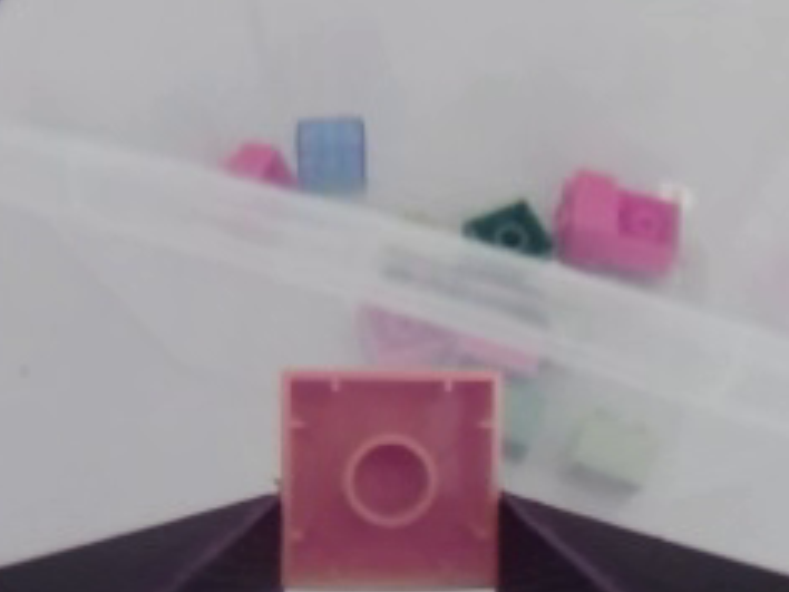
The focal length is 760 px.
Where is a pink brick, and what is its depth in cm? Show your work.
Position in the image: (389, 433)
Edges: (282, 479), (496, 479)
Span in pixels = 496 - 282 = 214 px
True span ~ 2.9 cm
Depth = focal length * true span / span in pixels = 760 * 2.9 / 214 = 10.3 cm
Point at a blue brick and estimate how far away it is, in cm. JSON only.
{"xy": [332, 135], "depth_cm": 33.8}
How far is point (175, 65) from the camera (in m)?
0.412
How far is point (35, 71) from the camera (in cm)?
41.5
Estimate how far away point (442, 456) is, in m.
0.103
